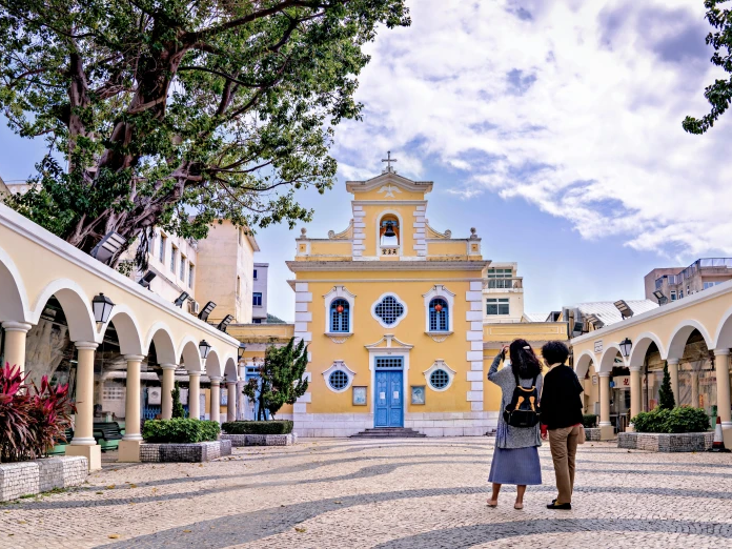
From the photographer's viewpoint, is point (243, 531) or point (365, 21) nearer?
point (243, 531)

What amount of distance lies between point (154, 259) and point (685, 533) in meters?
26.5

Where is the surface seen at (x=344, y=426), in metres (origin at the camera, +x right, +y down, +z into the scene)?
(-0.81, 5.71, 28.62)

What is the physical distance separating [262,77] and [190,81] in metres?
2.20

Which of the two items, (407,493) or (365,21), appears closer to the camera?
(407,493)

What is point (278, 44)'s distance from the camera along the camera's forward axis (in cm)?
1537

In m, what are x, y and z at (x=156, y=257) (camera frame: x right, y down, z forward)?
(-8.55, -0.71, 30.90)

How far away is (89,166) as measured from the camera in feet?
51.9

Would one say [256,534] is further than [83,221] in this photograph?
No

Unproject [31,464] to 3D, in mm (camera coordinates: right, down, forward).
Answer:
(-3879, 2198, 8760)

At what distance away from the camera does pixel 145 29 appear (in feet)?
47.9

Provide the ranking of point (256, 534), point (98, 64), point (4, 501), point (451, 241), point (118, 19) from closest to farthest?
point (256, 534), point (4, 501), point (118, 19), point (98, 64), point (451, 241)

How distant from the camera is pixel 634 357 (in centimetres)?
2068

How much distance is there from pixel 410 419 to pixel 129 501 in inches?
815

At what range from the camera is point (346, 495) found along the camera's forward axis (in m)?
9.13

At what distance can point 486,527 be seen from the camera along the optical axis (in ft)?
21.7

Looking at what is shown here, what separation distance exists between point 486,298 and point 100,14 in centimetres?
5273

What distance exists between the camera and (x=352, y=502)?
8522 millimetres

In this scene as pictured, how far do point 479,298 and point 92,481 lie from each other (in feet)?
67.4

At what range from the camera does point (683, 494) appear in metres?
8.87

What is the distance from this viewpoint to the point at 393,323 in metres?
29.6

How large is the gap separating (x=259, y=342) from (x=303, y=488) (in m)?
20.5

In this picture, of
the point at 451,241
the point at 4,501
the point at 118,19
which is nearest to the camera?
the point at 4,501
